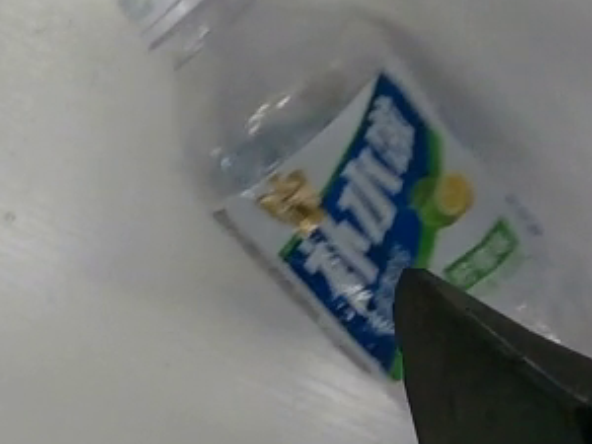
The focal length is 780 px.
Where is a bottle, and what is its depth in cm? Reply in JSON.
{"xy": [324, 158], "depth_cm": 19.5}
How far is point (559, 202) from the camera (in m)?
0.256
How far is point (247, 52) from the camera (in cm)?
24.7
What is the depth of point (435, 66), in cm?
24.5
